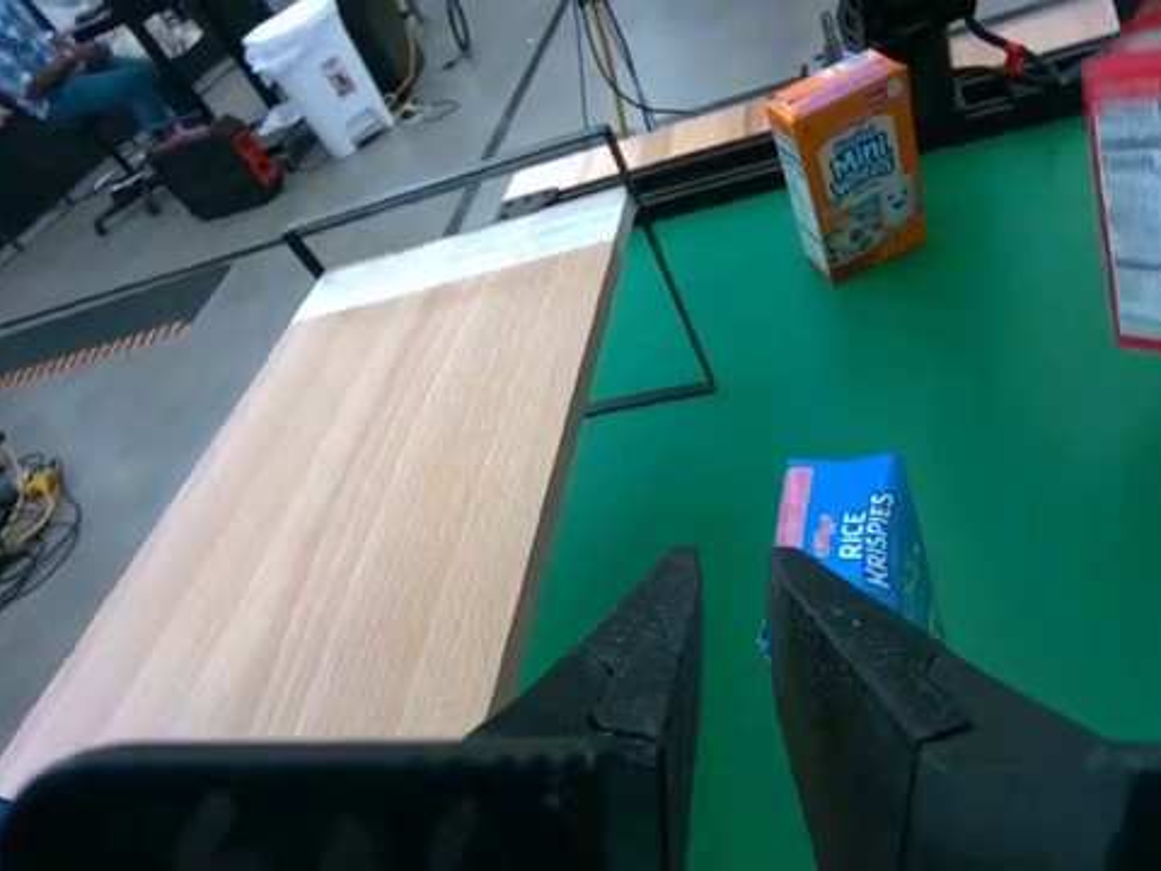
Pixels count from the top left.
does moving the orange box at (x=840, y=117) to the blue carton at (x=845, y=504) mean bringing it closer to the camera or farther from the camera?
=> Closer.
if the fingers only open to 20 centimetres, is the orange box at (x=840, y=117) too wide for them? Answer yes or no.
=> No.
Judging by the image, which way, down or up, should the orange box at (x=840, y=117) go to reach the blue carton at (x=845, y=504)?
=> Down.
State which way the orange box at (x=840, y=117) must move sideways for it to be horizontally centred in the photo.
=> Left.
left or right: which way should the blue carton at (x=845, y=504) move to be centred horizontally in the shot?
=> Left.
